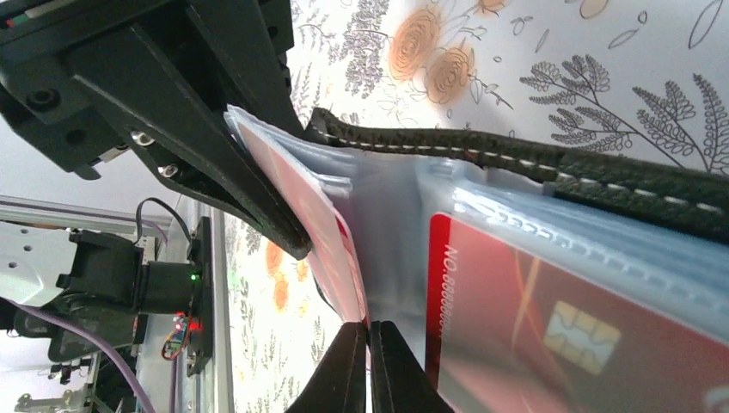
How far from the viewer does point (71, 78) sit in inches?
3.82

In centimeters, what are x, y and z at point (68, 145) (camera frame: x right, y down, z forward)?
(-9.9, -2.1, 12.1)

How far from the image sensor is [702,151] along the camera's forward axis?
0.094 metres

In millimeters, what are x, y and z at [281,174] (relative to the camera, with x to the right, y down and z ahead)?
(-21, -9, 93)

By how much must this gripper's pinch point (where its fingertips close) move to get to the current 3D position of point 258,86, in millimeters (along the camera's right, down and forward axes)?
(-34, -71, 14)

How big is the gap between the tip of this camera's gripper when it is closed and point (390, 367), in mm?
29

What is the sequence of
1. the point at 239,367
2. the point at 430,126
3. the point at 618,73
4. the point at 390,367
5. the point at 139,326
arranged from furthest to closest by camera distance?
the point at 139,326
the point at 239,367
the point at 430,126
the point at 618,73
the point at 390,367

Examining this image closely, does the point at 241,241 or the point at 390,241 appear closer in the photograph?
the point at 390,241

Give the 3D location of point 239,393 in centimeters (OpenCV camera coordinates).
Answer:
(-11.1, 16.2, 32.3)

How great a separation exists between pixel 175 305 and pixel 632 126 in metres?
0.467

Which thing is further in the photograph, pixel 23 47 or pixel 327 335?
pixel 327 335

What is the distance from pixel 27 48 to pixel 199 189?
58 millimetres

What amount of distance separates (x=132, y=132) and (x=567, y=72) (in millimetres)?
145

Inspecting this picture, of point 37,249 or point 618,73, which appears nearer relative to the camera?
point 618,73

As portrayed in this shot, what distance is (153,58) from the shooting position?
0.329ft

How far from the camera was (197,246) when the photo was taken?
49.4 centimetres

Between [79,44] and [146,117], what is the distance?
0.025 metres

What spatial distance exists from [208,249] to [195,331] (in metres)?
0.102

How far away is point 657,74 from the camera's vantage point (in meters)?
0.105

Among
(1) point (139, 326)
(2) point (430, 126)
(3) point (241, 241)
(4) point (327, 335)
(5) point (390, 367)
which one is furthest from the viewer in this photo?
(1) point (139, 326)

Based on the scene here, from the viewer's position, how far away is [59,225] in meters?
0.694

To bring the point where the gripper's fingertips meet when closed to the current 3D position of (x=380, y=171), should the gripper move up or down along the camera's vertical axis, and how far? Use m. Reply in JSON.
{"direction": "up", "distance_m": 0.042}

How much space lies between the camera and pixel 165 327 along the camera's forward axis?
62.6 cm

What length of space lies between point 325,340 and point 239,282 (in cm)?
18.2

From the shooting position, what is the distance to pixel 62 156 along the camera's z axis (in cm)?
12.2

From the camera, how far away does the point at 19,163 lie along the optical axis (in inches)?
23.91

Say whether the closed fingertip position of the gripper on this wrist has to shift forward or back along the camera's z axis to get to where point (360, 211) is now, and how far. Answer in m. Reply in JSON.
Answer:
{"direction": "back", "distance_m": 0.017}
